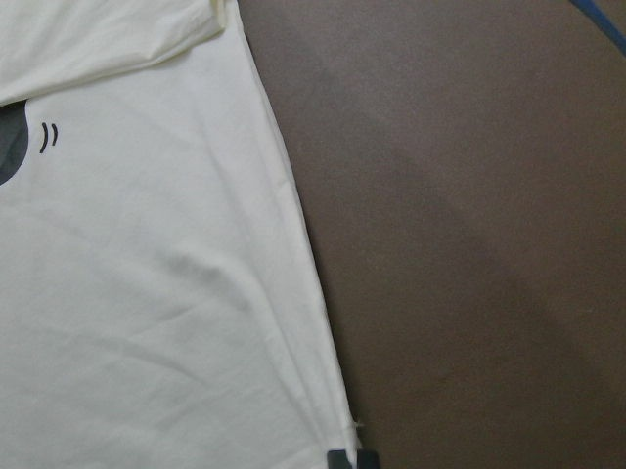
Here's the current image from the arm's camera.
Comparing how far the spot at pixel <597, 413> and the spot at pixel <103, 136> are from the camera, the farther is the spot at pixel <103, 136>.
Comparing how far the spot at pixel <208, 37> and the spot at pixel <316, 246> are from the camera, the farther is the spot at pixel <208, 37>.
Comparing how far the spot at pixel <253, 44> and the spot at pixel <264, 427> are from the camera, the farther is the spot at pixel <253, 44>.
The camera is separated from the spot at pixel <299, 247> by 24.1 centimetres.
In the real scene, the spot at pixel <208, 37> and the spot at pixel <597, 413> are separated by 29.5 centimetres, point to point.
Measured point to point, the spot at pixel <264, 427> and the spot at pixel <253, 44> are 22.6 centimetres apart.
